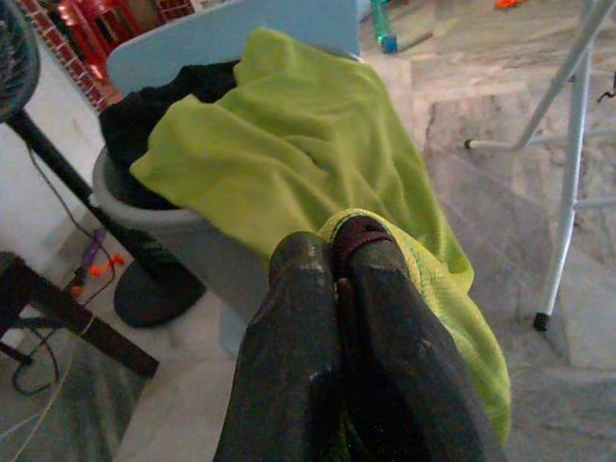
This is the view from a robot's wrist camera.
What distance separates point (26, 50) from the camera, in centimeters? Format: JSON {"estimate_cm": 60.1}
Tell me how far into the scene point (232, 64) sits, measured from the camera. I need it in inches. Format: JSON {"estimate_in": 20.4}
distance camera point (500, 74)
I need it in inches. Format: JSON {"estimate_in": 52.6}
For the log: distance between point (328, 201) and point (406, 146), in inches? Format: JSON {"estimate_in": 4.8}
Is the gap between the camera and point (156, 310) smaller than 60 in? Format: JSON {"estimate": true}
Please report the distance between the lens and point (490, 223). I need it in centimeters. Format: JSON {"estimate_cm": 93.8}
